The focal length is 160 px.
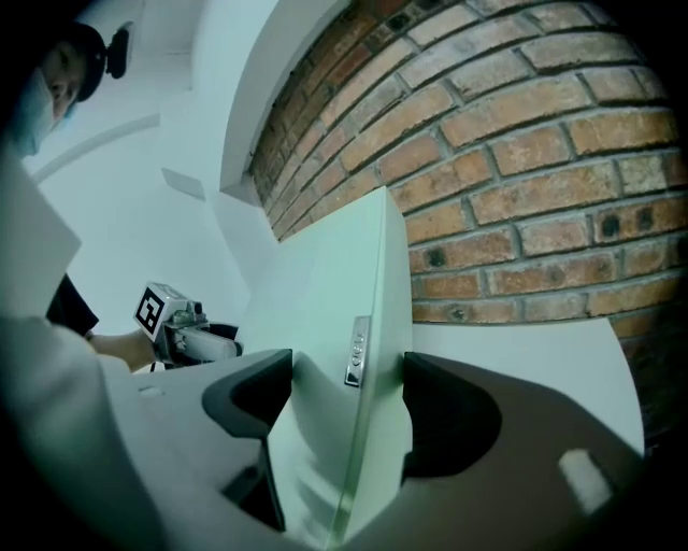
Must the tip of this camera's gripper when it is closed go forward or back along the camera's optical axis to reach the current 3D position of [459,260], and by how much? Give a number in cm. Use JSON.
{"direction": "forward", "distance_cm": 13.2}

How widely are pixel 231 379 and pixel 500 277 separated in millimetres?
322

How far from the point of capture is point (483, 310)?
23.8 centimetres

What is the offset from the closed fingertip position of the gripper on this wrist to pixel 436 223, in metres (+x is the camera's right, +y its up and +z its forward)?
(0.149, 0.131, 0.133)

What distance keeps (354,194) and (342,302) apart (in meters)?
0.289

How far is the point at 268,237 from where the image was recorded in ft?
2.125

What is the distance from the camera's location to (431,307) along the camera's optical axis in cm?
31.1

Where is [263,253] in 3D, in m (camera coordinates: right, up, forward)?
(-0.356, 0.074, 0.631)

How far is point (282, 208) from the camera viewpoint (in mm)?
531

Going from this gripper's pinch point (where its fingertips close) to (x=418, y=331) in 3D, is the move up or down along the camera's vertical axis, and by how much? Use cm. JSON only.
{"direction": "down", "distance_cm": 8.4}

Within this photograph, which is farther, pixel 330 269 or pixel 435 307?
pixel 435 307

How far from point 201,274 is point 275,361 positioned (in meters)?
0.686

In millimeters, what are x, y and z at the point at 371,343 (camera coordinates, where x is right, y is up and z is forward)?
(10, -34, 72)

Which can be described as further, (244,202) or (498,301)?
(244,202)

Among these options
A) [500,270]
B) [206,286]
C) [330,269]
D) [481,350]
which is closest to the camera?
[330,269]

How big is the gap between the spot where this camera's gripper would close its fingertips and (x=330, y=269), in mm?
55

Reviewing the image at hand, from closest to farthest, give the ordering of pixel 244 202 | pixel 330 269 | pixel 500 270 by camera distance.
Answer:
pixel 330 269, pixel 500 270, pixel 244 202

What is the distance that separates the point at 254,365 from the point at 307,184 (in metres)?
0.437

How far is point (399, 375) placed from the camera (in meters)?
0.082

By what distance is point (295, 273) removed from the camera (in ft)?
0.454

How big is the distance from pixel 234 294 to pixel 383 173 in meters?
0.635

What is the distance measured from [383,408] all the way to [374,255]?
8.4 cm

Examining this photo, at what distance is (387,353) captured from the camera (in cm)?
7.7

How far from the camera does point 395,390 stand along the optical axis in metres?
0.075

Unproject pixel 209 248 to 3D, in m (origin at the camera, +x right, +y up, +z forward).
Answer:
(-0.584, 0.096, 0.552)

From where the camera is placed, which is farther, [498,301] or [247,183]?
[247,183]

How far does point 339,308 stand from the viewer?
96 mm
